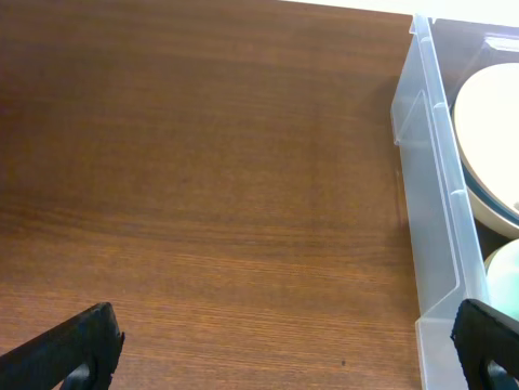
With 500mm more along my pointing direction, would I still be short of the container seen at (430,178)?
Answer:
no
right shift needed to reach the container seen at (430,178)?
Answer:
yes
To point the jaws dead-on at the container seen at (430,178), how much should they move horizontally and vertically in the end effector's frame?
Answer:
right by 122mm / down by 49mm
